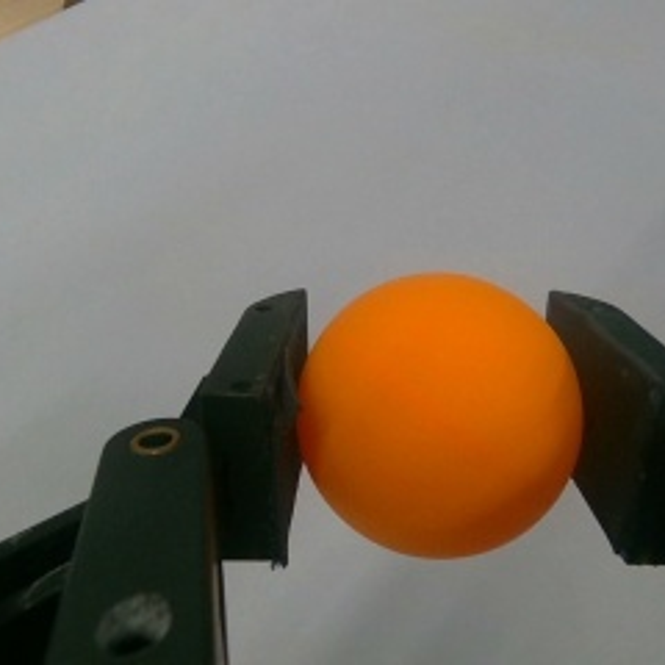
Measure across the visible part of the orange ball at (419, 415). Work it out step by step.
True size: about 4.1 cm
Endpoints: (300, 415), (580, 415)
Size in the image = 580 - 300 = 280 px
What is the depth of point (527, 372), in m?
0.084
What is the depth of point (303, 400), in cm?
9.0
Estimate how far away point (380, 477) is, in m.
0.082
